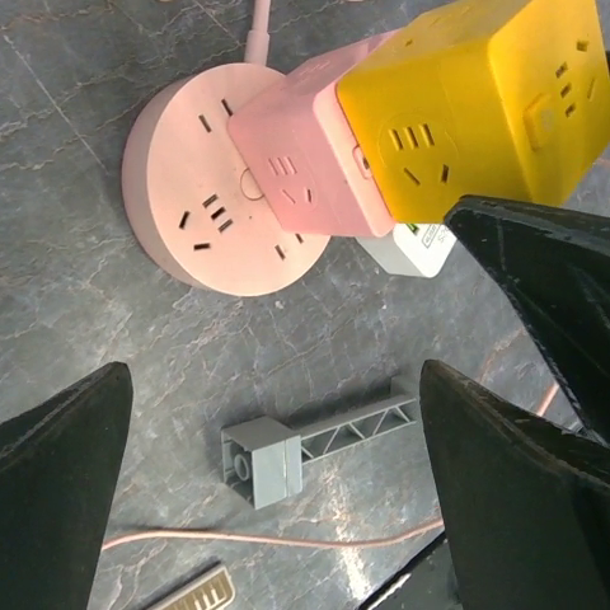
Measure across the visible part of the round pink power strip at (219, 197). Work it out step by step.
True span ~ 9.3 cm
Opposite edges: (186, 79), (247, 295)
Span in pixels = sqrt((247 - 186)**2 + (295 - 79)**2) = 224 px
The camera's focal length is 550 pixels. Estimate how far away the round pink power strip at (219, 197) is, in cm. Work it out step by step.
Depth = focal length * true span / span in pixels = 550 * 9.3 / 224 = 22.8 cm
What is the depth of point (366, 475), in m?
0.354
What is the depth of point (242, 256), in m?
0.244
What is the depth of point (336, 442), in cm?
31.0
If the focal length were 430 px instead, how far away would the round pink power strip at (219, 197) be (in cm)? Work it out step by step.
Depth = focal length * true span / span in pixels = 430 * 9.3 / 224 = 17.9 cm
